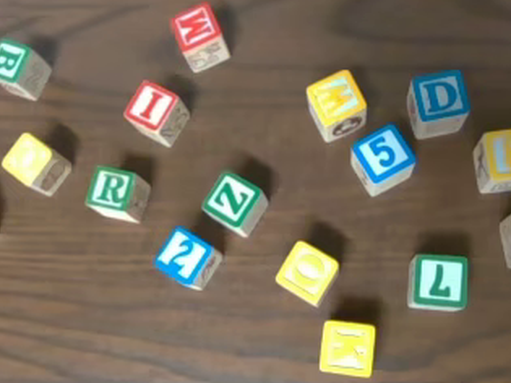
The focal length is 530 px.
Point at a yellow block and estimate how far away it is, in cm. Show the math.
Pixel: (347, 338)
Edges: (321, 345), (374, 352)
Span in the image = √((374 - 321)² + (352 - 345)²) = 53 px
True span ≈ 3.1 cm
Distance from the camera = focal length × true span / span in the image = 530 × 3.1 / 53 = 31.0 cm
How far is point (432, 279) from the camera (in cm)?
30.8
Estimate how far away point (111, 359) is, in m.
0.368
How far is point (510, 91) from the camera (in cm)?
34.9
